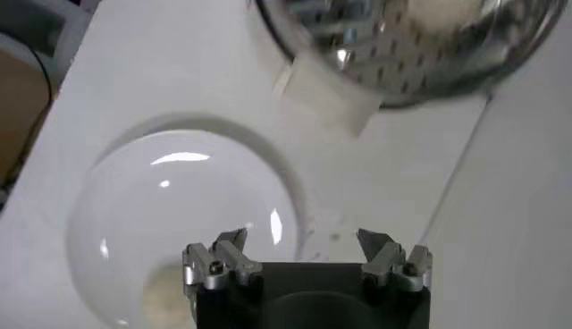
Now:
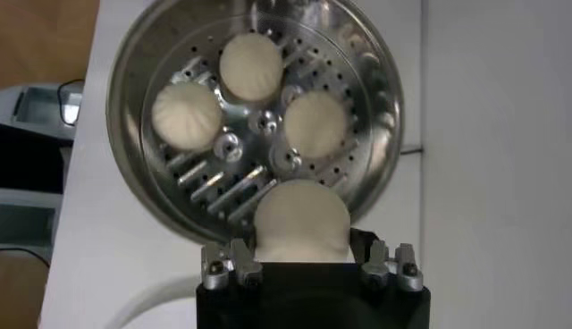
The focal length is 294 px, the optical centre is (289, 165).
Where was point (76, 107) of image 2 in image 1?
out of view
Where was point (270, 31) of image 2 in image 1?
out of view
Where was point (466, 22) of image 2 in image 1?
out of view
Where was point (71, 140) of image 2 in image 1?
out of view
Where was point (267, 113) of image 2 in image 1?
out of view
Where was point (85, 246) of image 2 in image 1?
[122, 36]
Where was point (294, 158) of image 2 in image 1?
[412, 0]
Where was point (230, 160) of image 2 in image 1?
out of view
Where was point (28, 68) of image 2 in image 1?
out of view
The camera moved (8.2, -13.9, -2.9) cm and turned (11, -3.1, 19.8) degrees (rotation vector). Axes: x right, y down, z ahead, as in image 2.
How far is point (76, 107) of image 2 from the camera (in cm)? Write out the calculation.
Same point in image 1: out of view, so can't triangulate
Depth ≈ 99.7 cm
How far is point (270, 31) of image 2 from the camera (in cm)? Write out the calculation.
Same point in image 1: out of view, so can't triangulate
Depth ≈ 37.1 cm
